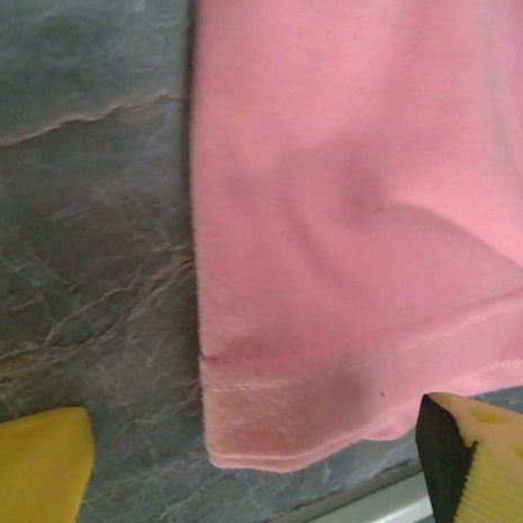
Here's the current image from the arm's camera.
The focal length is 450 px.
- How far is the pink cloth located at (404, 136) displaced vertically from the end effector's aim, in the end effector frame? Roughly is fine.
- Roughly 0.05 metres up.
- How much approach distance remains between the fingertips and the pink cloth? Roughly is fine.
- Approximately 0.03 metres.
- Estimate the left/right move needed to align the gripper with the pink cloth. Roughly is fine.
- That's 0.03 metres to the right.
